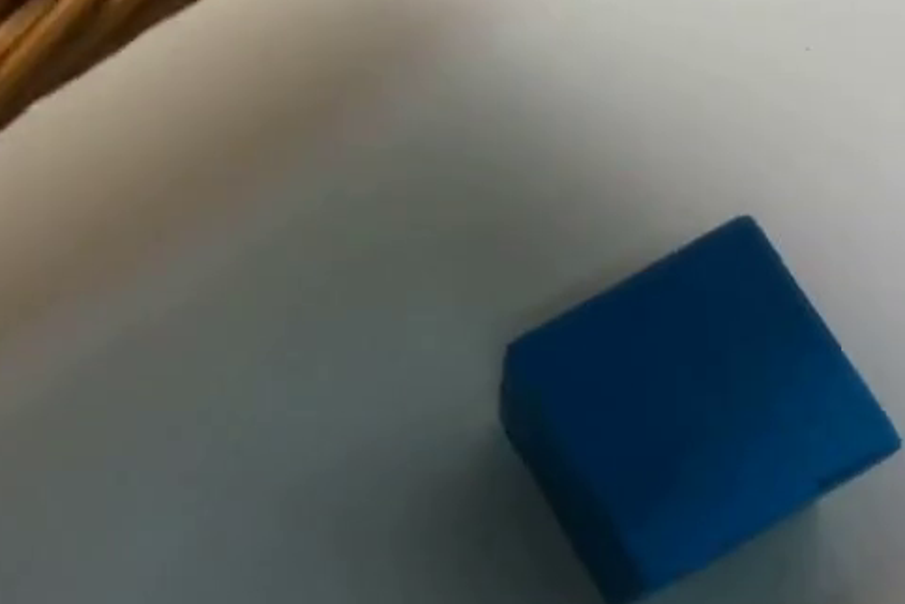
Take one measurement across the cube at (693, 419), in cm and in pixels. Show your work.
True size: about 4.7 cm
Opposite edges: (613, 286), (761, 532)
Size in pixels = sqrt((761 - 613)^2 + (532 - 286)^2) = 287 px
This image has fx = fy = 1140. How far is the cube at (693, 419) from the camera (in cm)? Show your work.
Distance = focal length * true size / size in pixels = 1140 * 4.7 / 287 = 18.7 cm
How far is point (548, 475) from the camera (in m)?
0.217
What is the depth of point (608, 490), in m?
0.185
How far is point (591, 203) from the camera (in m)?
0.256
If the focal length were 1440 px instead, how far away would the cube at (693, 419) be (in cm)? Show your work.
Distance = focal length * true size / size in pixels = 1440 * 4.7 / 287 = 23.6 cm
